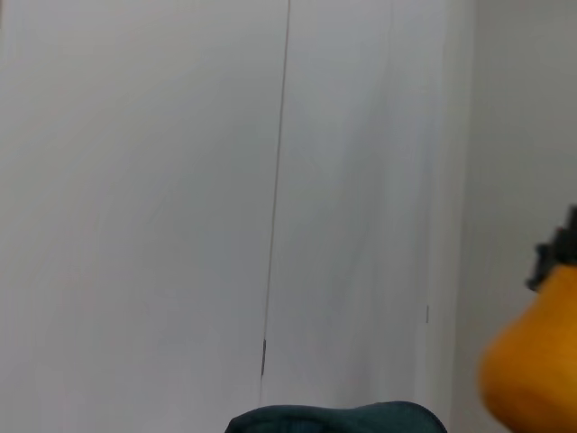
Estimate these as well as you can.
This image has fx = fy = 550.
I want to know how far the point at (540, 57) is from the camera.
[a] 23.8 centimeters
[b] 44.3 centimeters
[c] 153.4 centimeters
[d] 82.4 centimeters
[c] 153.4 centimeters

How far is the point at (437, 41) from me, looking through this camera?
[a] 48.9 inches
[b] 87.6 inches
[a] 48.9 inches

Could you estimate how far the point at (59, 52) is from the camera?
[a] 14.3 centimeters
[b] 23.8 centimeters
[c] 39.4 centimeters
[c] 39.4 centimeters

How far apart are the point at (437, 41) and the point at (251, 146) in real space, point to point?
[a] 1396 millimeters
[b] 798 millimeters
[b] 798 millimeters

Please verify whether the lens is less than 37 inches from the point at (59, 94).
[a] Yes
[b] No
[a] Yes

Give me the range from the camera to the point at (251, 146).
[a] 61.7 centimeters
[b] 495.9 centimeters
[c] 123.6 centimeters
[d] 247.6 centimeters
[a] 61.7 centimeters

